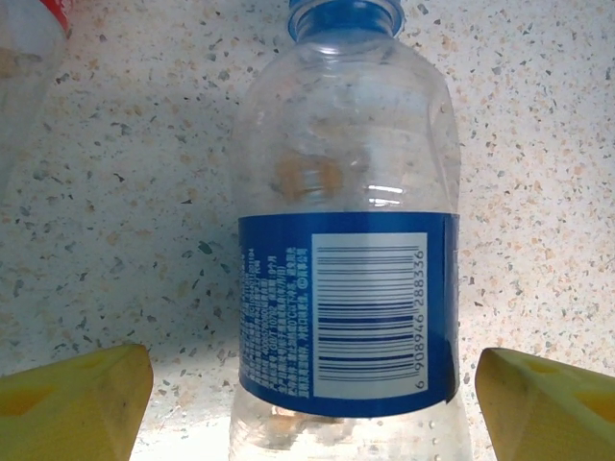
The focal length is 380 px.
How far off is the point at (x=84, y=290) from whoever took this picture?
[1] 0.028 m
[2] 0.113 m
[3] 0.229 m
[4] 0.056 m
[2] 0.113 m
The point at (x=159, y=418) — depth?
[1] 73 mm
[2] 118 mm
[2] 118 mm
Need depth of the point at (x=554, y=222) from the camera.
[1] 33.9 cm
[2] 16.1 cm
[2] 16.1 cm
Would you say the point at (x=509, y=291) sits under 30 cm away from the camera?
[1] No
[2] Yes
[2] Yes
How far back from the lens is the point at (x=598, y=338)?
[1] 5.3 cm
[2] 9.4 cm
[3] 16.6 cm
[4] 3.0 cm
[3] 16.6 cm
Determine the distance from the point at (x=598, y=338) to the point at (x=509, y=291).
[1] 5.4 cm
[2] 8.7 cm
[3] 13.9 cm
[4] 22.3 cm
[1] 5.4 cm
